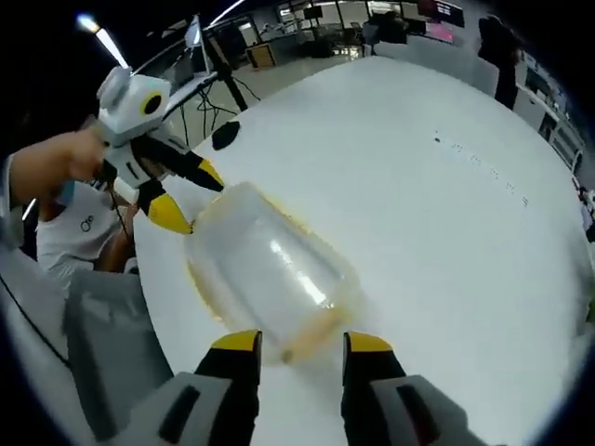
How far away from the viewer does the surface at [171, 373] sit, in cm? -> 22.2 centimeters
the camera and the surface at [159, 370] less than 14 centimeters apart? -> no
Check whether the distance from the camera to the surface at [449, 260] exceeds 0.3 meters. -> no
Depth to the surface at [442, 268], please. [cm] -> 17.5 centimeters
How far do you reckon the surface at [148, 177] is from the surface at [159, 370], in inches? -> 12.2 inches
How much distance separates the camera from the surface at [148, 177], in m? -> 0.144 meters
